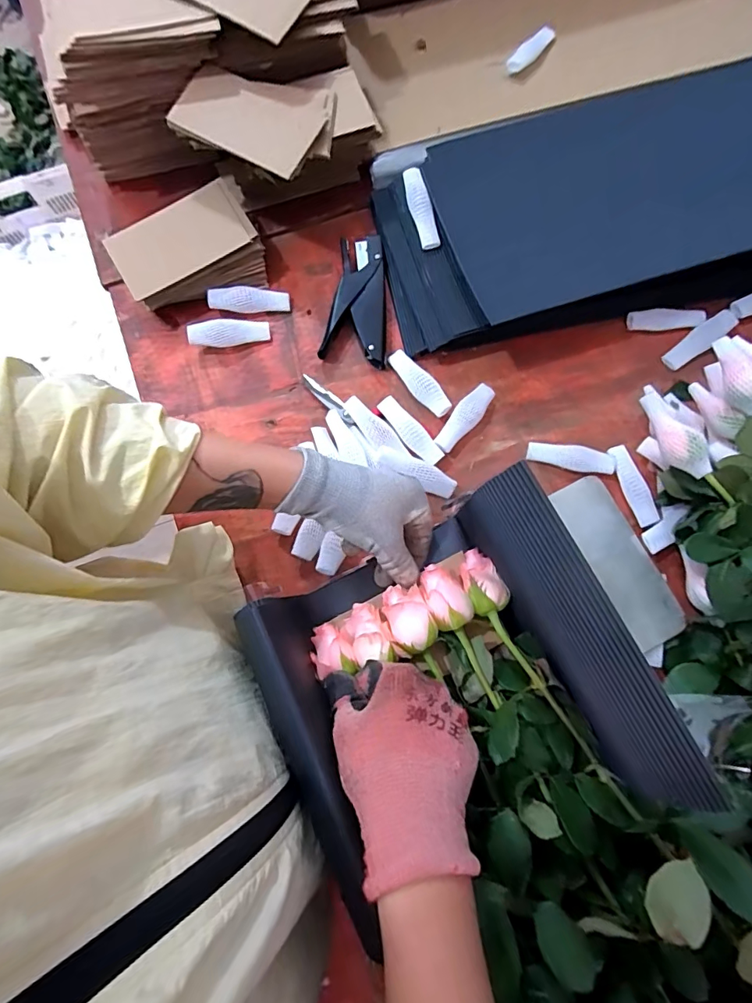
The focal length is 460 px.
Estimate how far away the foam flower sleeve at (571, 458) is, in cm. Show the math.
Opposite edges: (527, 451), (615, 465)
True size ~ 9.6 cm
Size in pixels = sqrt((615 - 527)**2 + (465 - 451)**2) = 89 px
Distance = focal length * true size / size in pixels = 460 * 9.6 / 89 = 49.6 cm
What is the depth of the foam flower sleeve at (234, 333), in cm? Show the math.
Opposite edges: (186, 333), (270, 333)
True size ~ 9.4 cm
Size in pixels = 270 - 186 = 84 px
Distance = focal length * true size / size in pixels = 460 * 9.4 / 84 = 51.5 cm
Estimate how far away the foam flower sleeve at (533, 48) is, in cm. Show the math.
Opposite edges: (553, 29), (508, 74)
True size ~ 7.9 cm
Size in pixels = sqrt((553 - 508)**2 + (74 - 29)**2) = 64 px
Distance = focal length * true size / size in pixels = 460 * 7.9 / 64 = 56.8 cm
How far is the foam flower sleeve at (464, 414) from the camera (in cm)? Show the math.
Opposite edges: (491, 388), (438, 447)
True size ~ 8.5 cm
Size in pixels = sqrt((491 - 438)**2 + (447 - 388)**2) = 79 px
Distance = focal length * true size / size in pixels = 460 * 8.5 / 79 = 49.5 cm
